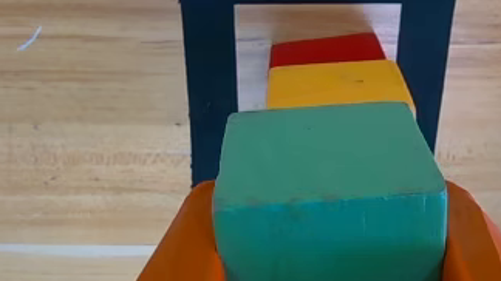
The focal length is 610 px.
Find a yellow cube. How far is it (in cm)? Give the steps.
Pixel: (336, 84)
Endpoints: (269, 82), (405, 86)
Apparent span = √((405 - 269)² + (86 - 82)²) = 136 px
True span ≈ 4.1 cm
Depth = focal length · true span / apparent span = 610 · 4.1 / 136 = 18.4 cm
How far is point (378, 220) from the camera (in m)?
0.106
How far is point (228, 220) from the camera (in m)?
0.106
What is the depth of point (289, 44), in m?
0.231
